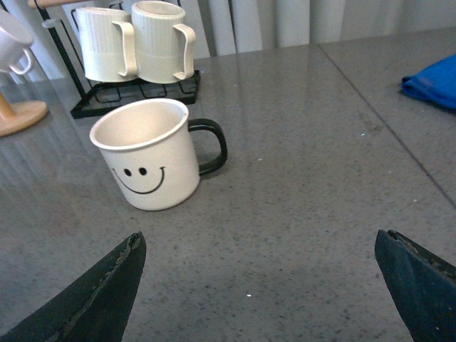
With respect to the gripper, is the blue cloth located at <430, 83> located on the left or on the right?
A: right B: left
A: right
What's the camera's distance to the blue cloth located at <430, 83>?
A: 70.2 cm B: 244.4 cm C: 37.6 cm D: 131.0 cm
C: 37.6 cm
